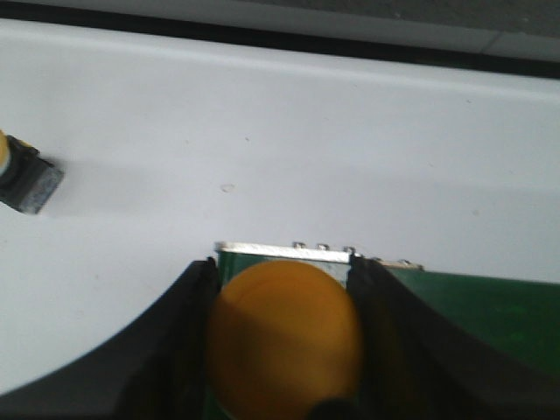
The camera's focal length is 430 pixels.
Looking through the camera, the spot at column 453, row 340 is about 8 centimetres away.
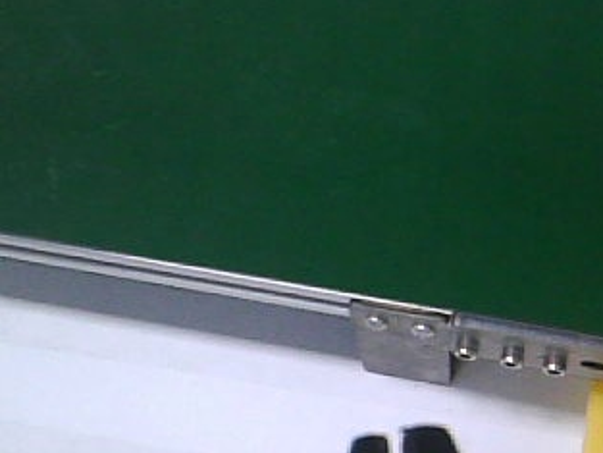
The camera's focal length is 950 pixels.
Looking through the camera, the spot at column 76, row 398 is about 38 centimetres away.
